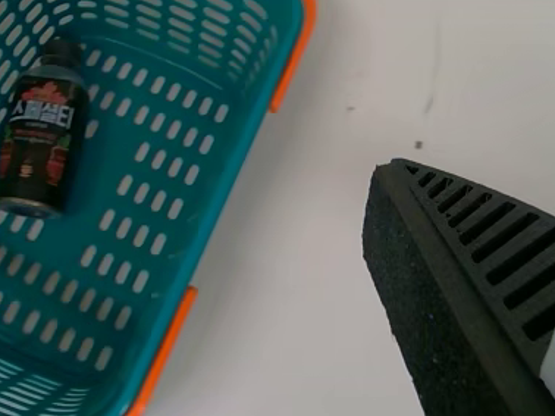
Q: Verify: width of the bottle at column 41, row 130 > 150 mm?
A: nope
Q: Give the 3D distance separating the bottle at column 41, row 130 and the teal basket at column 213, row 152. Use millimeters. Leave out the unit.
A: 170
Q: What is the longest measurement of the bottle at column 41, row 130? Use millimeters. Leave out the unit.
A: 169
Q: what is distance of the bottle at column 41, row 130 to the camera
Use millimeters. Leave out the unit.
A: 503
